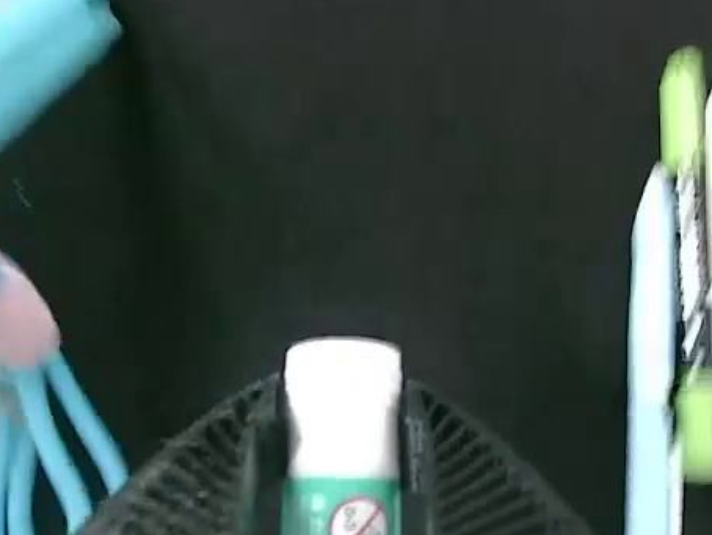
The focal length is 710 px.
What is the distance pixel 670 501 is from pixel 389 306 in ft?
0.307

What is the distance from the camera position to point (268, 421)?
119mm

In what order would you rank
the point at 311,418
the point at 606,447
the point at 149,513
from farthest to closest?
the point at 606,447, the point at 311,418, the point at 149,513

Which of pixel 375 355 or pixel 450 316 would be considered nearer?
pixel 375 355

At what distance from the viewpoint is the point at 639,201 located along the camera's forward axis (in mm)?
216

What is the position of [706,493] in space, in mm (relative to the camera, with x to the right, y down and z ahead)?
(97, 62, 188)

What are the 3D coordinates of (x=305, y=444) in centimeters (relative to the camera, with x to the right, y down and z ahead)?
(-0.9, 3.1, 12.5)

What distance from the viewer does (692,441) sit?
0.615 ft

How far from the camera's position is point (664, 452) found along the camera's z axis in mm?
185

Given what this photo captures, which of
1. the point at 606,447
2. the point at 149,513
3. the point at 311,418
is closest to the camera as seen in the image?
the point at 149,513

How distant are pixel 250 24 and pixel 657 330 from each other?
0.535 feet

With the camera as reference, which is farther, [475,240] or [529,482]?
[475,240]

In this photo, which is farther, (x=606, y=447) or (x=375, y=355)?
(x=606, y=447)

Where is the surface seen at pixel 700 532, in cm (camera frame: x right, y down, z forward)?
(9.3, 7.2, 18.5)

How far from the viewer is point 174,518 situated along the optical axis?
93 millimetres

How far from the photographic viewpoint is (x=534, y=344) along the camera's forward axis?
20.3 centimetres

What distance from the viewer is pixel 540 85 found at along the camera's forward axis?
0.230 meters

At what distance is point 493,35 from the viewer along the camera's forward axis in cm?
23.7

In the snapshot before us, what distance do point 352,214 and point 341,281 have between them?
2.2 cm

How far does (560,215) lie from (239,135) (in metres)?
0.105

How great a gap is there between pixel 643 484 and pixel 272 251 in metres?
0.124

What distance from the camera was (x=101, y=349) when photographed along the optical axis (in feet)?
0.688

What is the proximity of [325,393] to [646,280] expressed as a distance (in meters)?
0.119
